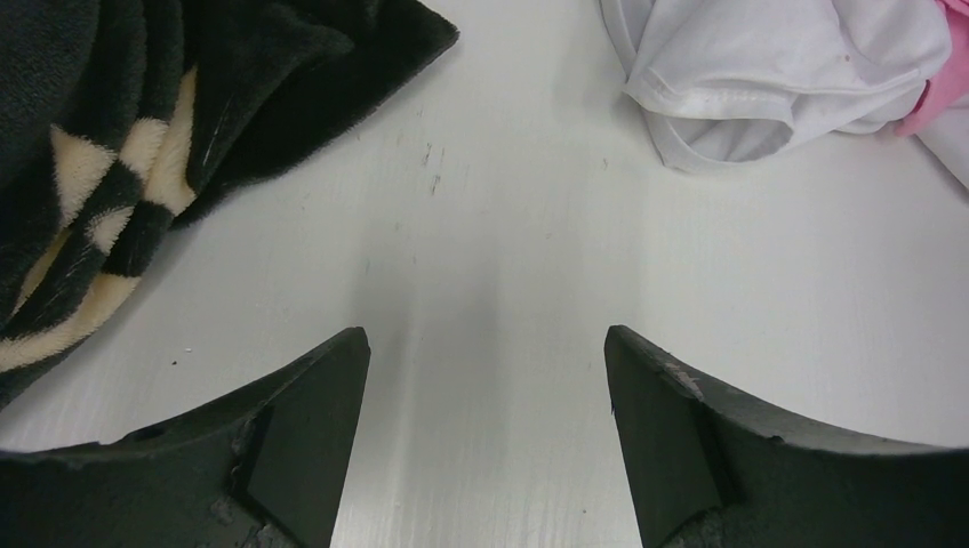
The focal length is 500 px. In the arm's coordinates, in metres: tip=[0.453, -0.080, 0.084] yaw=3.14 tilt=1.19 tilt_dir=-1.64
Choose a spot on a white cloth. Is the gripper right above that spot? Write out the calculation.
White cloth: at (758, 73)
Where the gripper would land: (458, 366)
Offset right in the image ~ 0.122 m
Offset up in the image ~ 0.120 m
Image right, in the arm's axes = (cos(yaw), sin(yaw)) = (cos(3.14), sin(3.14)) = (-1.000, 0.002)
Image up, in the arm's axes = (-sin(yaw), cos(yaw)) = (-0.002, -1.000)
Move = offset right * image right + offset up * image up = 0.122 * (-1.000, 0.002) + 0.120 * (-0.002, -1.000) = (-0.122, -0.120) m
New position = tip + move = (0.453, -0.080) + (-0.122, -0.120) = (0.331, -0.200) m
Length of the move = sqrt((-0.122)**2 + (-0.120)**2) = 0.171 m
Lined up (within 0.02 m)? 0.171 >= 0.02, so no
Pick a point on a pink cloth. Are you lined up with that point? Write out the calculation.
Pink cloth: at (946, 86)
Where the gripper would land: (458, 366)
Offset right in the image ~ 0.259 m
Offset up in the image ~ 0.149 m
Image right, in the arm's axes = (cos(yaw), sin(yaw)) = (cos(3.14), sin(3.14)) = (-1.000, 0.002)
Image up, in the arm's axes = (-sin(yaw), cos(yaw)) = (-0.002, -1.000)
Move = offset right * image right + offset up * image up = 0.259 * (-1.000, 0.002) + 0.149 * (-0.002, -1.000) = (-0.259, -0.148) m
New position = tip + move = (0.453, -0.080) + (-0.259, -0.148) = (0.194, -0.228) m
Length of the move = sqrt((-0.259)**2 + (-0.148)**2) = 0.298 m
Lined up (within 0.02 m)? 0.298 >= 0.02, so no
